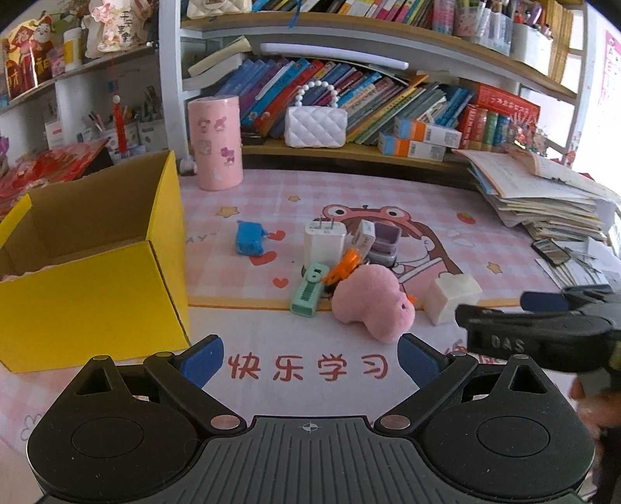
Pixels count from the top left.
Give me the range from the camera to the yellow cardboard box. Roughly is fine. Answer: The yellow cardboard box has a depth from the camera of 34 cm.
How far does the pink plush toy lie from the point of view of this shot? Roughly is fine. Answer: The distance between the lens and the pink plush toy is 25 cm.
Before I do anything, I need to know how wide the pink plush toy is. Roughly is fine. Answer: To fit around the pink plush toy, the fingers should spread 5 cm.
Tell me how long the pink plush toy is, end to end. Roughly is fine. Answer: From one end to the other, the pink plush toy is roughly 8 cm.
I'm wondering how far the yellow cardboard box at (x=98, y=244) is from the white block at (x=449, y=291). Roughly is fine. Answer: The white block at (x=449, y=291) and the yellow cardboard box at (x=98, y=244) sit about 45 cm from each other.
